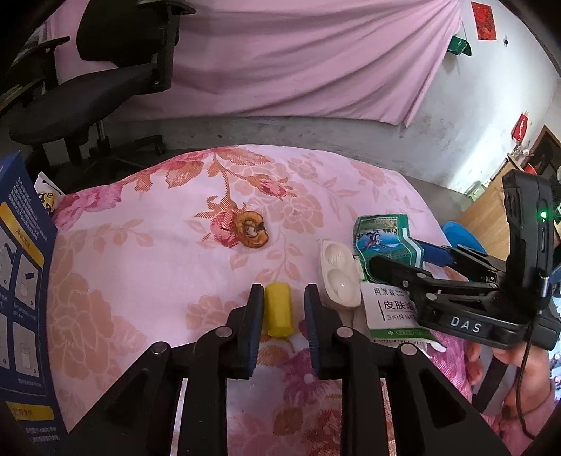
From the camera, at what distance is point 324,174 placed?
223mm

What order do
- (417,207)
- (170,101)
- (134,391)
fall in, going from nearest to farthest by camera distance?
(134,391), (417,207), (170,101)

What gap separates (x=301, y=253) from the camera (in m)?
0.149

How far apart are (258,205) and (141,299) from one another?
4.33 inches

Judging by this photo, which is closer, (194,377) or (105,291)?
(194,377)

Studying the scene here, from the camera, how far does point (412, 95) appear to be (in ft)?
2.663

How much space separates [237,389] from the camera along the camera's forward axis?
0.082 meters

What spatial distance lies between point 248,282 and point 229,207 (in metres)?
0.064

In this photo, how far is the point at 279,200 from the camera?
178 mm

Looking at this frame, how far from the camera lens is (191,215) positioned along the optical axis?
0.465 feet

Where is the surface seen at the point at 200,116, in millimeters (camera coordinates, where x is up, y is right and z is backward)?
(509, -343, -763)

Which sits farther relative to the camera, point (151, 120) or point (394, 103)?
point (394, 103)

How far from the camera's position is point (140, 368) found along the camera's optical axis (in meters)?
0.050

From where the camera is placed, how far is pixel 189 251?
12.2cm

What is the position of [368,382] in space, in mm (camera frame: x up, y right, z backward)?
(-43, 26, -50)

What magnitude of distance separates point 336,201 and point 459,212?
217.2 centimetres

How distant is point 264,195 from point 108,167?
75.5 cm
